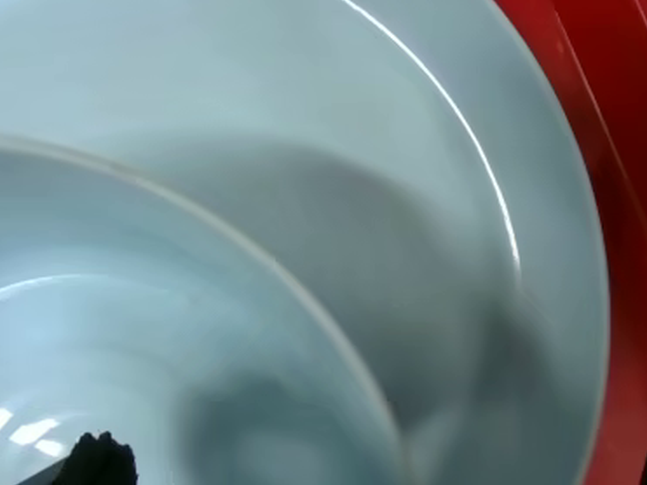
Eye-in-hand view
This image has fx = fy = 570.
Operator: camera to the pale-blue plate located at <405, 114> distance pls
Report lengths in cm. Just the number.
Robot: 12.1
Operator: What's the depth to point <299, 320>? Report lengths in cm. Just the number.
Robot: 12.2
Operator: Where along the depth axis is point <262, 266>, counting from the camera? Report lengths in cm. Just the number.
Robot: 12.3
